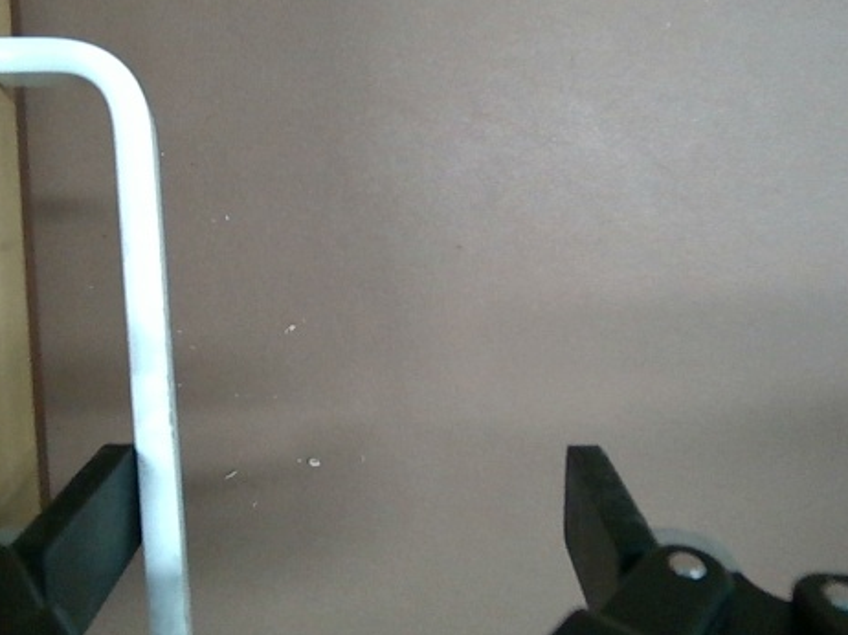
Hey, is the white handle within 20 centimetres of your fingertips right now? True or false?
true
